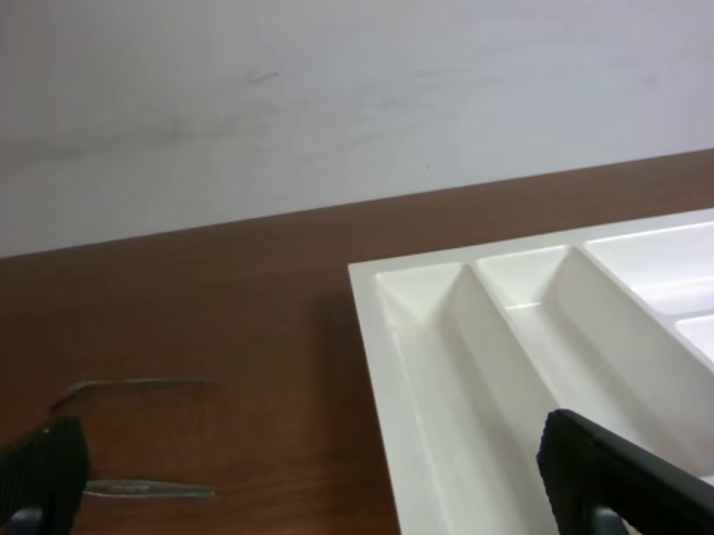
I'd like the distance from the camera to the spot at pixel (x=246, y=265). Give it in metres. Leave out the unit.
0.526
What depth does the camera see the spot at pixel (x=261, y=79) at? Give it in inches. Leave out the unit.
21.4
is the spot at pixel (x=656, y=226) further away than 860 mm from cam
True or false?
false
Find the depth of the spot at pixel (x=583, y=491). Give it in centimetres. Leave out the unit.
8.5
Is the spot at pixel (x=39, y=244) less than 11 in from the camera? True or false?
false
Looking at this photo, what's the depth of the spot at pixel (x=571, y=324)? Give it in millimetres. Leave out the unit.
395
